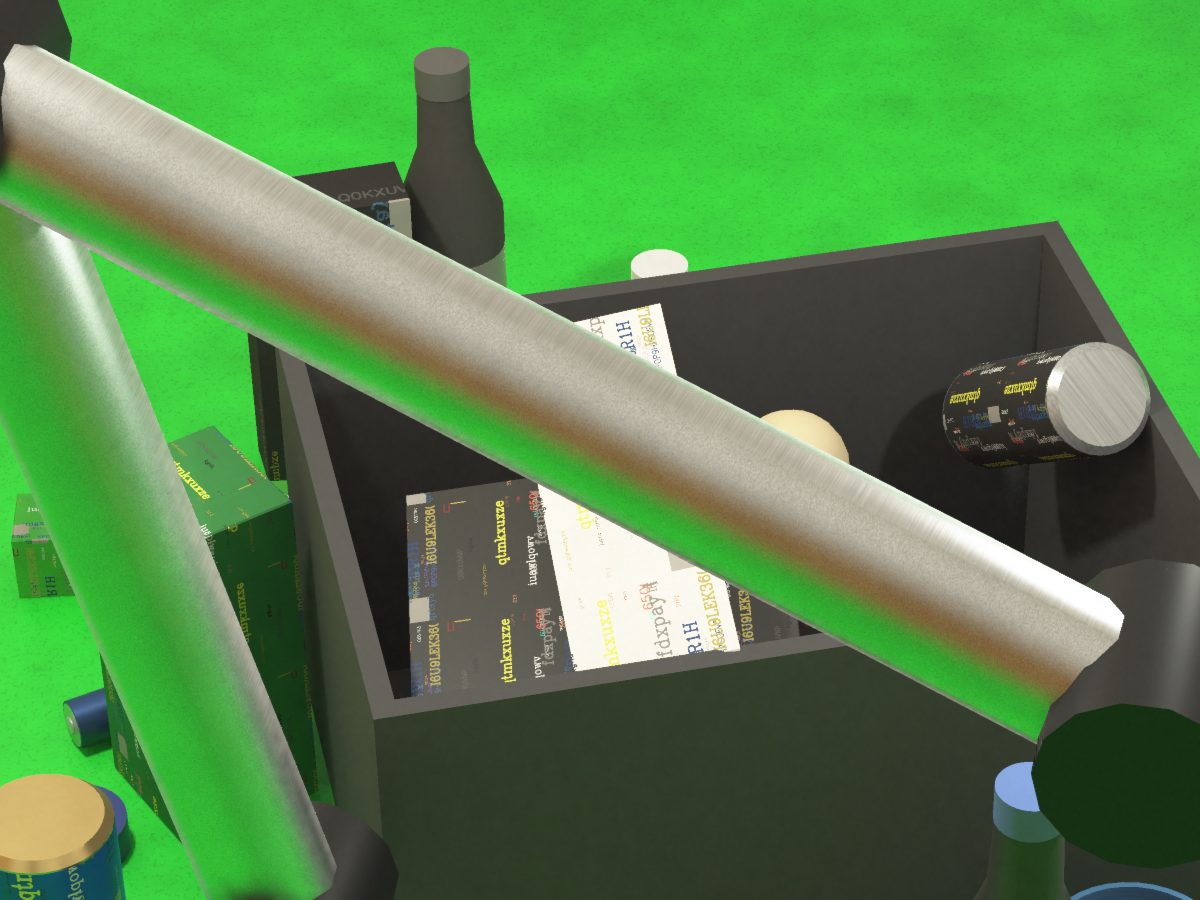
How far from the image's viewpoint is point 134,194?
1.239m

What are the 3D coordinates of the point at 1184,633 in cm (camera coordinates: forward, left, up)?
(119.7, -19.5, -6.1)

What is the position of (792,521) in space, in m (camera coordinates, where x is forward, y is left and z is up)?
(1.208, -0.065, -0.024)

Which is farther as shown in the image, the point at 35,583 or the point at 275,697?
the point at 35,583

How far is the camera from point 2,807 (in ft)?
5.320

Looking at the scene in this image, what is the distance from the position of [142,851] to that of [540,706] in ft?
1.080

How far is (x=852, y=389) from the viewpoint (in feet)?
6.024

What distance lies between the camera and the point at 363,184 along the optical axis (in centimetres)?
193.5

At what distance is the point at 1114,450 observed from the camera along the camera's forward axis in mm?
1674

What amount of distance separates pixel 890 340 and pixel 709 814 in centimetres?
33.5

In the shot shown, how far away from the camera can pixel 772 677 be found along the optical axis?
5.083 feet

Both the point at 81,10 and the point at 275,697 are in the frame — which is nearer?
the point at 275,697

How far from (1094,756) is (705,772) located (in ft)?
1.338

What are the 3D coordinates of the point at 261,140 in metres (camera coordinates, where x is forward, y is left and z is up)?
(2.316, 0.218, 0.200)

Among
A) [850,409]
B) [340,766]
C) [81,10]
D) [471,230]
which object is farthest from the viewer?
[81,10]

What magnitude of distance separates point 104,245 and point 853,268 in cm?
61.7

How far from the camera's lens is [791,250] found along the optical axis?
2199 millimetres

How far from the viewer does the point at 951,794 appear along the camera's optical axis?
5.292 feet

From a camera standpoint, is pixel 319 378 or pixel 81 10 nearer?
pixel 319 378

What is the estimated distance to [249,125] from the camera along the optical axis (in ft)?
7.649

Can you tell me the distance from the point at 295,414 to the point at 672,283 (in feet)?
0.683

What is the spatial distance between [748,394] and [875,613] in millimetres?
623

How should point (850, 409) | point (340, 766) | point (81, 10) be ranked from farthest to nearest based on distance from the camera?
point (81, 10) > point (850, 409) > point (340, 766)
